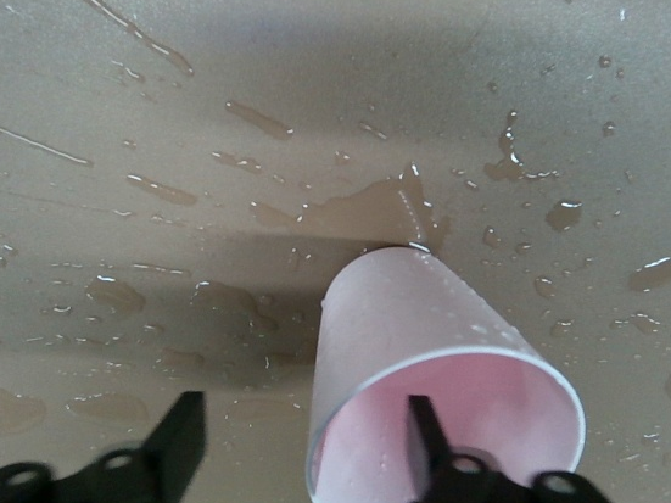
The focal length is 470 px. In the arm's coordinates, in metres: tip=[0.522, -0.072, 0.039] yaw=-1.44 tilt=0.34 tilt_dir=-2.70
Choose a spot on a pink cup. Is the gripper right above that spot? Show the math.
Pink cup: at (406, 329)
Spot straight below the gripper: (299, 347)
Gap right in the picture ≈ 0.028 m
Gap up in the picture ≈ 0.054 m
Picture right, in the arm's axes = (cos(yaw), sin(yaw)) = (cos(-1.44), sin(-1.44)) = (0.130, -0.991)
Picture up, in the arm's axes = (-sin(yaw), cos(yaw)) = (0.991, 0.130)
Move = gap right × picture right + gap up × picture up = 0.028 × (0.130, -0.991) + 0.054 × (0.991, 0.130) = (0.057, -0.021) m
Target = tip + move = (0.522, -0.072) + (0.057, -0.021) = (0.579, -0.093) m
Length of the move = √(0.057² + (-0.021)²) = 0.061 m
Lined up (within 0.02 m)? 0.061 ≥ 0.02, so no
